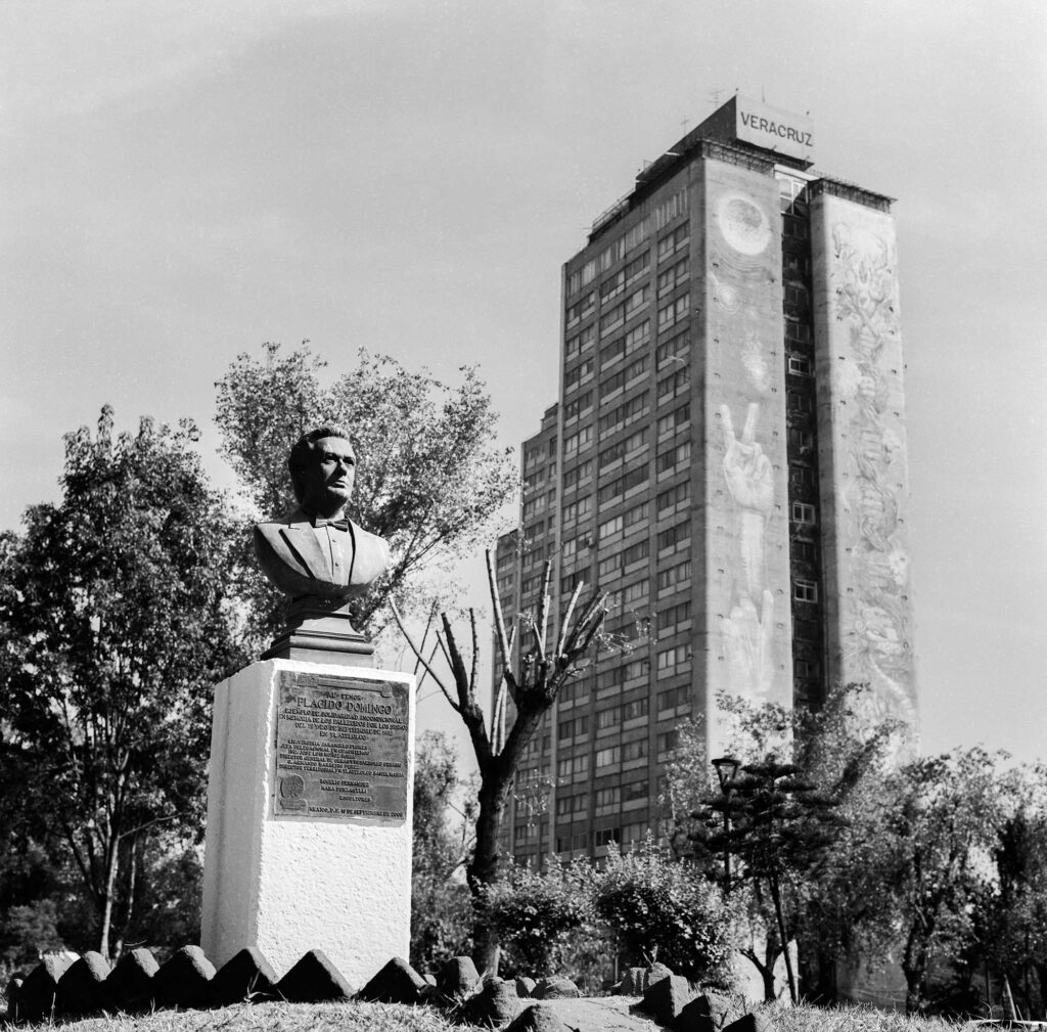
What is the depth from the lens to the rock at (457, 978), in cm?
889.1
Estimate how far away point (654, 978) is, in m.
10.375
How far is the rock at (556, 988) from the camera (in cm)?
1006.2
